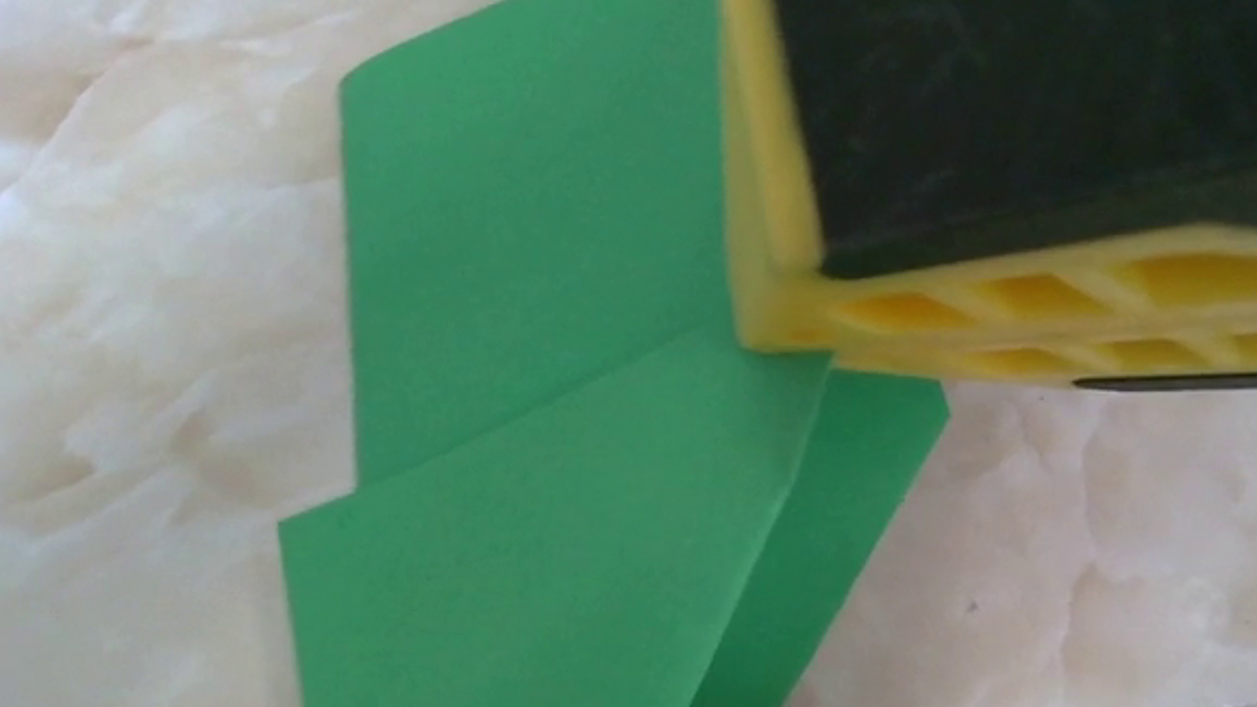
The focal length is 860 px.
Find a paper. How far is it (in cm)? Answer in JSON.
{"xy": [514, 144], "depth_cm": 15.8}
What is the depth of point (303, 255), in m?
0.15
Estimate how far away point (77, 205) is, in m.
0.15
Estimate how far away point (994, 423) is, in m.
0.14
